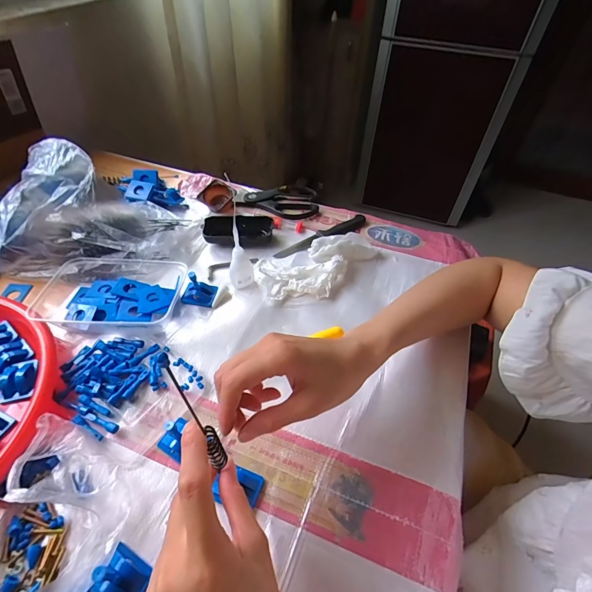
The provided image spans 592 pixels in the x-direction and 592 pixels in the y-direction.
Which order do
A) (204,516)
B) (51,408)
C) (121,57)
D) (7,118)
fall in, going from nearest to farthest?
(204,516)
(51,408)
(7,118)
(121,57)

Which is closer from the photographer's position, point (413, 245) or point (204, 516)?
point (204, 516)

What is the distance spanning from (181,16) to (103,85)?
34.8 centimetres

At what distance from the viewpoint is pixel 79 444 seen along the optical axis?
315 millimetres

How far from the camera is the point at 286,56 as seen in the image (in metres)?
1.487

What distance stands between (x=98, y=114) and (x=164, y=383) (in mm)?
1144

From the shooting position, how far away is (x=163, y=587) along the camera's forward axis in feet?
0.600

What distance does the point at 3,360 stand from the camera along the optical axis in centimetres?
38.6

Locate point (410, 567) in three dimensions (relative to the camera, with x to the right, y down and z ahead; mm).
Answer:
(95, 225, 283)

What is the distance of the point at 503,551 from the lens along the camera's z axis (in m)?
0.361

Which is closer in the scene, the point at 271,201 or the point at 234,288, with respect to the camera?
the point at 234,288

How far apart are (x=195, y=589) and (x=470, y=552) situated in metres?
0.328

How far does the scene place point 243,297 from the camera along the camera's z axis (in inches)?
18.64

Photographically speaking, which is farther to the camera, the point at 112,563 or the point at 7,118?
the point at 7,118

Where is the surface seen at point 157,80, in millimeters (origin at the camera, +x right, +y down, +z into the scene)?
(-415, -645, 1024)

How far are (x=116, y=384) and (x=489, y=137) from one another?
2.371 metres

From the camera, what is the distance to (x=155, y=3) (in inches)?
33.77

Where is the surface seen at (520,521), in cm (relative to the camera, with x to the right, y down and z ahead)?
(22.6, 22.7, 34.3)

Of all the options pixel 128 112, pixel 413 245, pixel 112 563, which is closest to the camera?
pixel 112 563

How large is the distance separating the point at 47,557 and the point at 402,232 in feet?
1.919

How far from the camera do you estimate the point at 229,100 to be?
1154 mm

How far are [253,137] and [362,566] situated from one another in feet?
4.863

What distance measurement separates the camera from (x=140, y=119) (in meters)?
1.140
